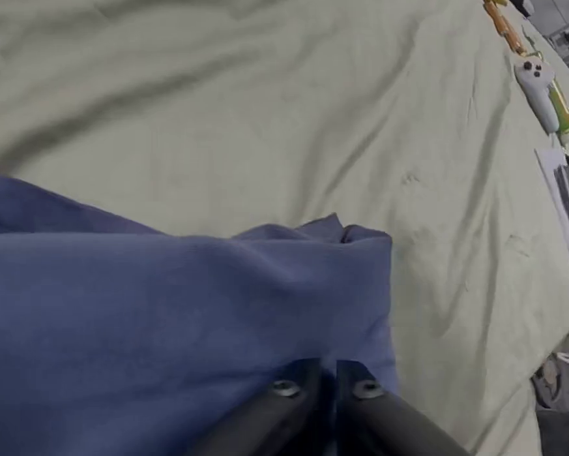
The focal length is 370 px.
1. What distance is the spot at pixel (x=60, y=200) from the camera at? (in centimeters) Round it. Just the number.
11
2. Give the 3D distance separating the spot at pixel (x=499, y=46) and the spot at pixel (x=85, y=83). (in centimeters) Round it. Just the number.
58
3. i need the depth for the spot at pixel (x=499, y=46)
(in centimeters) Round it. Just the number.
47
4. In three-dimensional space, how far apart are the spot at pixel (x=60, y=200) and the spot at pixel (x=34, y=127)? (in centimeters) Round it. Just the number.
4
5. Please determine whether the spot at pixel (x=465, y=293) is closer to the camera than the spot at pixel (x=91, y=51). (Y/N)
N
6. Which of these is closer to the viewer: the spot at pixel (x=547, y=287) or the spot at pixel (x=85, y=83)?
spot at pixel (x=85, y=83)
